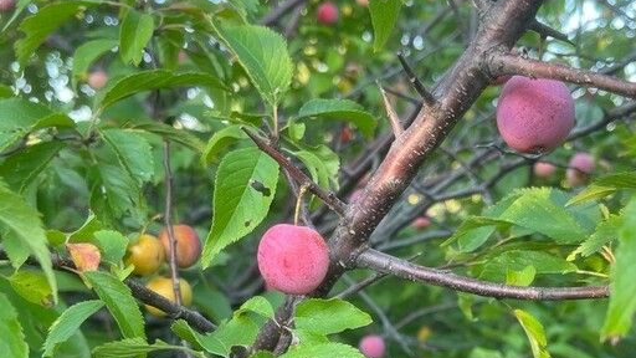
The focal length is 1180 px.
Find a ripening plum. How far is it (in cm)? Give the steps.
Location: (534, 113)
Endpoints: (497, 116), (574, 111)
Apparent span = sqrt((574 - 497)^2 + (116 - 111)^2) = 77 px
Actual span: about 2.8 cm
Distance = focal length * actual span / apparent span = 1180 * 2.8 / 77 = 42.9 cm
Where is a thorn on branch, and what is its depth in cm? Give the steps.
Location: (391, 114)
Endpoints: (379, 83), (399, 137)
Apparent span = sqrt((399 - 379)^2 + (137 - 83)^2) = 58 px
Actual span: about 1.9 cm
Distance = focal length * actual span / apparent span = 1180 * 1.9 / 58 = 38.7 cm
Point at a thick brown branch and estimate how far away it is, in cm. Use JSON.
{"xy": [496, 289], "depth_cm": 37.1}
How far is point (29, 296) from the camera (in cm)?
39.5
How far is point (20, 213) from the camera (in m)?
0.319
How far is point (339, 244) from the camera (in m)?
0.411
